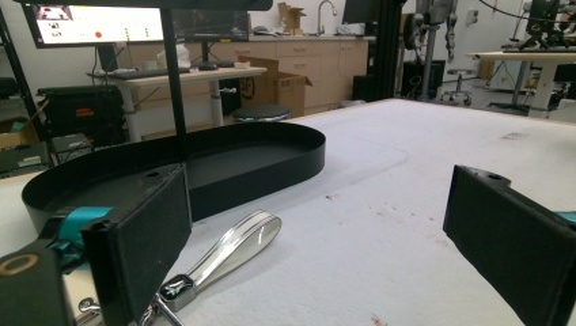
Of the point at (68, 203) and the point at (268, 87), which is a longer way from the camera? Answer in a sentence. Comparing how far the point at (68, 203) and the point at (268, 87) are from the camera, the farther is the point at (268, 87).
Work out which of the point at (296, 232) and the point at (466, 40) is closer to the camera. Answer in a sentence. Between the point at (296, 232) and the point at (466, 40), the lens is nearest to the point at (296, 232).
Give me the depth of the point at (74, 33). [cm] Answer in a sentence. In camera coordinates, the point at (74, 33) has a depth of 132 cm.
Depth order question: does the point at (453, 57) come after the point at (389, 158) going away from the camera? Yes.
